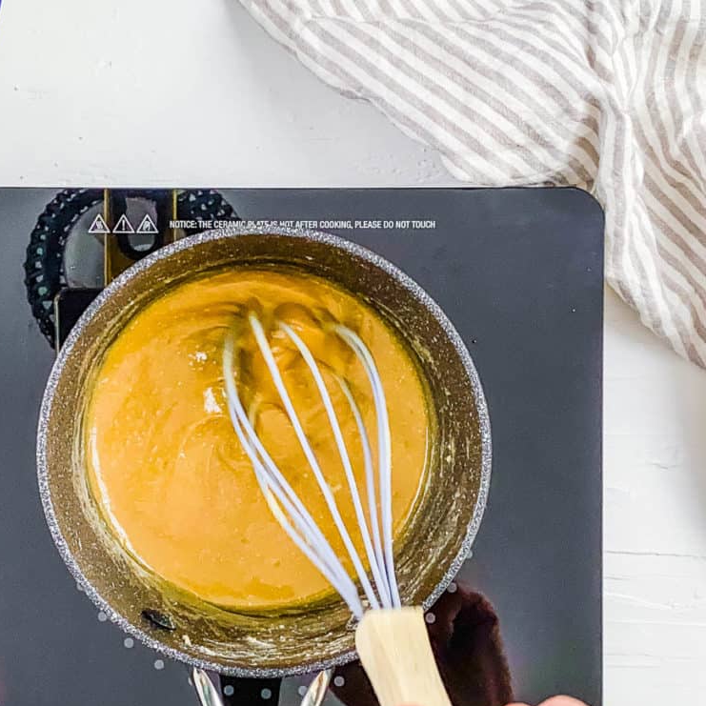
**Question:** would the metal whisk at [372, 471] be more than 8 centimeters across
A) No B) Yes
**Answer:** A)

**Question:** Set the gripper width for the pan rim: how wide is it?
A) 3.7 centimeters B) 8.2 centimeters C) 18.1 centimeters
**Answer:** C)

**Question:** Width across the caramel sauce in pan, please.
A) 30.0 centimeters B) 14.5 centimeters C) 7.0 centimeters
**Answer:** B)

